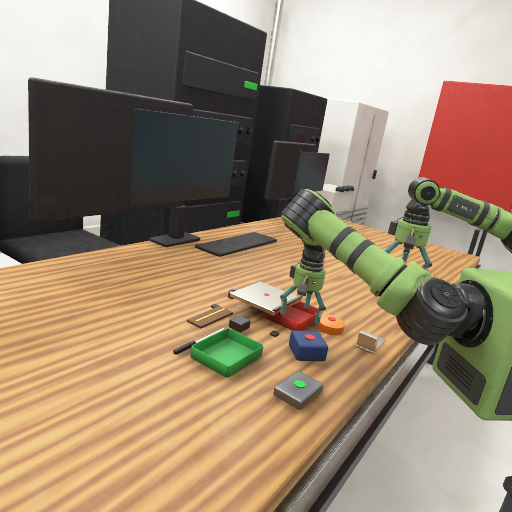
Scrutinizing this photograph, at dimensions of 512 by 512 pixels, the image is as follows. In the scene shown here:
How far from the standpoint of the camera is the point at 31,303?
128.8cm

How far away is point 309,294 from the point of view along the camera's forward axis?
126.9 cm

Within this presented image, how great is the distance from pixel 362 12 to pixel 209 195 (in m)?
4.33

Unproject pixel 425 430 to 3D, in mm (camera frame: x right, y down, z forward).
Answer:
(883, 909, 2238)

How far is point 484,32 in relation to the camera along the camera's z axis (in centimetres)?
454.1

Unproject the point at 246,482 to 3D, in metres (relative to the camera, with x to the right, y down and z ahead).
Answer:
(-0.017, 0.409, 0.775)

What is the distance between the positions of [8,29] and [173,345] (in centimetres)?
338.7

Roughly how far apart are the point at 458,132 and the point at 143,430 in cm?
449.2

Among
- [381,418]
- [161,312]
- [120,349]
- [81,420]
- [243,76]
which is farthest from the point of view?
[243,76]

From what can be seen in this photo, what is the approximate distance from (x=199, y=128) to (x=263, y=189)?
1504mm

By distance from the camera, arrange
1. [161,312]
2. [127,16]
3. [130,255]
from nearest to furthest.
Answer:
[161,312] < [130,255] < [127,16]

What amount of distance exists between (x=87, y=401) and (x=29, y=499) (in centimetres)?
24.7

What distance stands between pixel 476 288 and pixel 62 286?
1.23 m

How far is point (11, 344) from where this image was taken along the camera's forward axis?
1.07 meters

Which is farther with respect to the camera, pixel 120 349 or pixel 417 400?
pixel 417 400

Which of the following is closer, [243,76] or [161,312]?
[161,312]

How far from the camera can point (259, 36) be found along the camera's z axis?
277.5 centimetres

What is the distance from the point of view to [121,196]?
5.612 ft

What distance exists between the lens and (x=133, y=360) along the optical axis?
1.08 metres

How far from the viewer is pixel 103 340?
115.3 centimetres

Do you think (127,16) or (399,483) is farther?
(127,16)

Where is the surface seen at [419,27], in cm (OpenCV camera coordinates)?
(185.9, -259.8, 488.5)

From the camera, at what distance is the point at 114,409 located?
2.969ft
